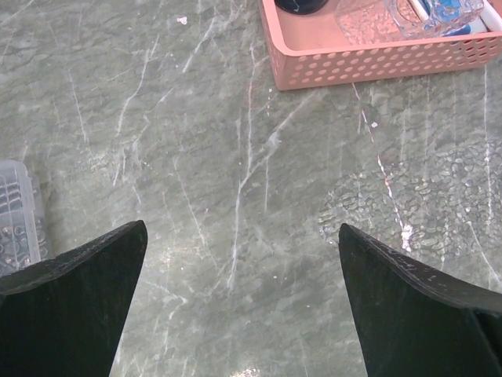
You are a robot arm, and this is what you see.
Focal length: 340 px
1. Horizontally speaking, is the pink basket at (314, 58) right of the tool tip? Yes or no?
yes
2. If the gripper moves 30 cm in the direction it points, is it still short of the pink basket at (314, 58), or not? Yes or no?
no
